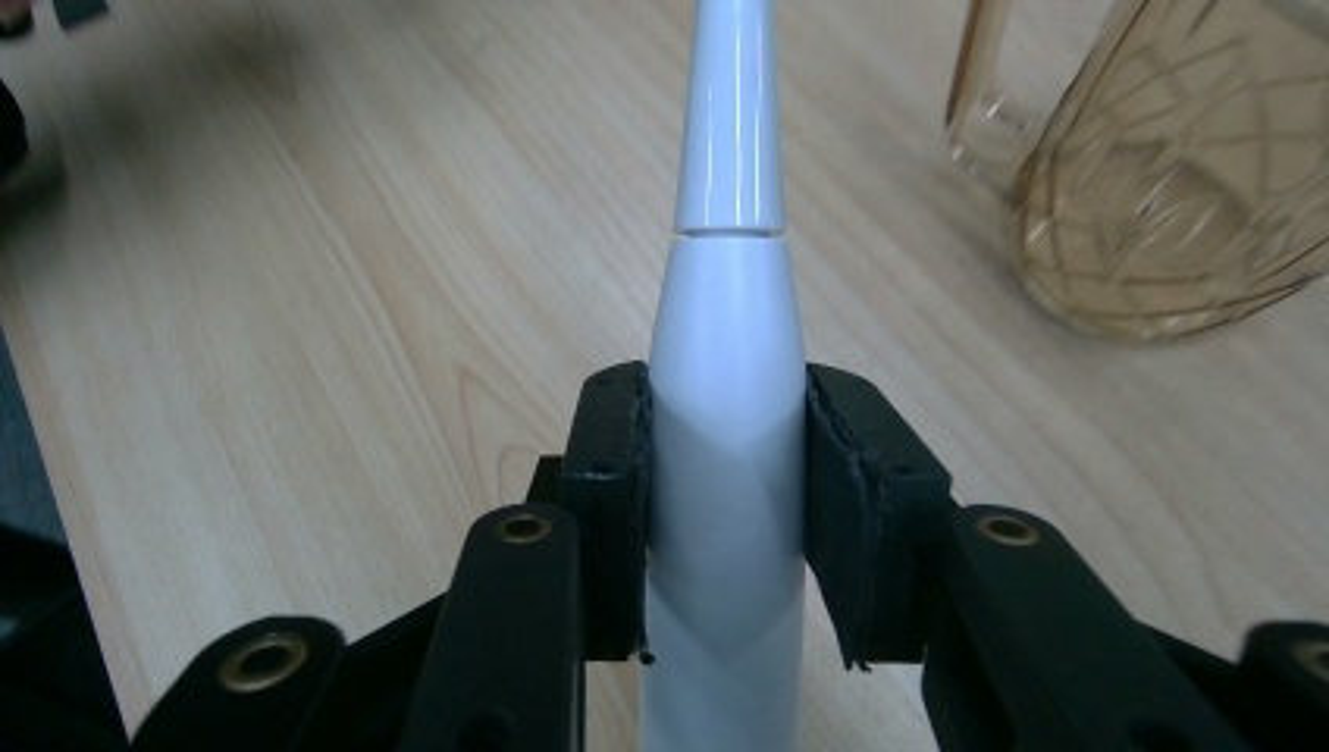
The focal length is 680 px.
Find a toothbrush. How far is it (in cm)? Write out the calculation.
Position in the image: (725, 349)
Edge pixels: (650, 375), (804, 377)
Apparent size = sqrt((804 - 650)**2 + (377 - 375)**2) = 154 px
True size ~ 2.1 cm
Depth = focal length * true size / apparent size = 680 * 2.1 / 154 = 9.3 cm
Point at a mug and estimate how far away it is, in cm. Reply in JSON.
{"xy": [1211, 239], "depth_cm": 14.7}
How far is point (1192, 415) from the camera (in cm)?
17.9
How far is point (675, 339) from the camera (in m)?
0.090
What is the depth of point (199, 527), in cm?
20.1
